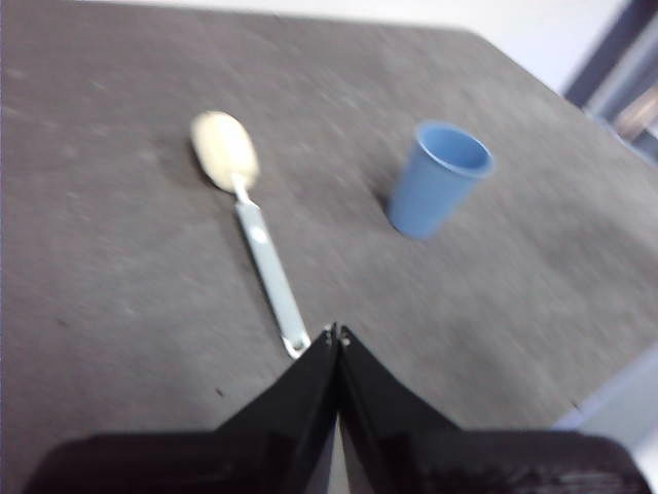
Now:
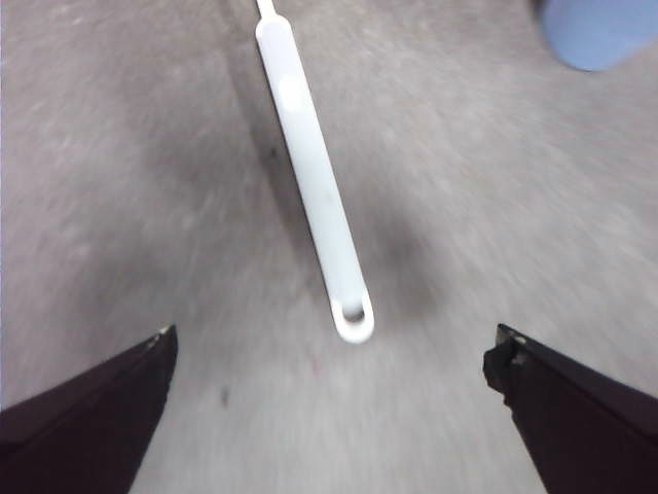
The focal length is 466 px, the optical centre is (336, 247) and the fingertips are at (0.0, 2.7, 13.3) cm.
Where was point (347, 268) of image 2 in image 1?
[294, 321]
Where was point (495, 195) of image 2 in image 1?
[373, 291]
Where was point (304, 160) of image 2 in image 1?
[267, 266]
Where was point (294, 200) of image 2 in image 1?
[259, 290]
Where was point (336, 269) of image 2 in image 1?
[287, 322]
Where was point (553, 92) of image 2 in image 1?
[399, 246]
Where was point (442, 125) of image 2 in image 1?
[341, 259]
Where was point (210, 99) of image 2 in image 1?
[208, 241]
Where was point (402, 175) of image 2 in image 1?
[321, 281]
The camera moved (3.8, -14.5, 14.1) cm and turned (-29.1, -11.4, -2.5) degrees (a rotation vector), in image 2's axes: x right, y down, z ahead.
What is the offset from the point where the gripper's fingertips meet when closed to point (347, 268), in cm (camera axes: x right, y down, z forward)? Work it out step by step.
In image 1: (294, 321)
Lens distortion: small
Corrected for the turn = (294, 321) rotated by (29.1, 11.4, 2.5) degrees = (391, 76)
Disparity in y = 76 - 268 = -192 px
Pixels from centre = 76 - 247 = -171 px
Depth = (focal length × move down - pixels from centre × move ahead) / disparity = (466 × (-14.5) - (-171) × 14.1) / (-192) = (-6757 - (-2411.1)) / (-192) = -4345.9 / (-192) = 22.6 cm
Right of the camera = (x - centre x) × depth / focal length = (347 - 336) × 22.6 / 466 = 0.5 cm
Down from the camera = (y - centre y) × depth / focal length = (268 - 247) × 22.6 / 466 = 1.0 cm
From the fingertips = (right, down, depth) - fingertips = (0.5, 1.0, 22.6) - (0.0, 2.7, 13.3) = (0.5, -1.7, 9.3) cm
Between the fingers? no
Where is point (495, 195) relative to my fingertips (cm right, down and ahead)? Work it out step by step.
In image 1: (373, 291)
Lens distortion: small
Corrected for the turn = (373, 291) rotated by (29.1, 11.4, 2.5) degrees = (482, 43)
Disparity in y = 43 - 195 = -152 px
Pixels from centre = 43 - 247 = -204 px
Depth = (focal length × move down - pixels from centre × move ahead) / disparity = (466 × (-14.5) - (-204) × 14.1) / (-152) = (-6757 - (-2876.4)) / (-152) = -3880.6 / (-152) = 25.5 cm
Right of the camera = (x - centre x) × depth / focal length = (495 - 336) × 25.5 / 466 = 8.7 cm
Down from the camera = (y - centre y) × depth / focal length = (195 - 247) × 25.5 / 466 = -2.8 cm
From the fingertips = (right, down, depth) - fingertips = (8.7, -2.8, 25.5) - (0.0, 2.7, 13.3) = (8.7, -5.5, 12.2) cm
Between the fingers? no
